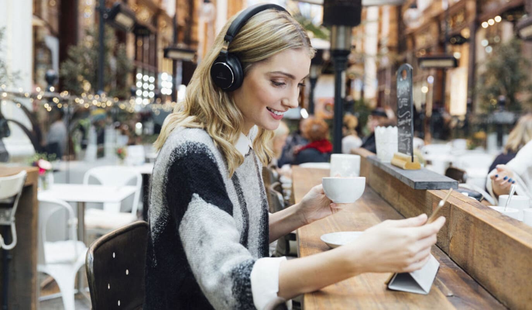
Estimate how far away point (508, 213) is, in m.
1.59
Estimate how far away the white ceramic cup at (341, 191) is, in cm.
148.9
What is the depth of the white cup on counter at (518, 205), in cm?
176.6
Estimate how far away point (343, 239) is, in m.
1.47
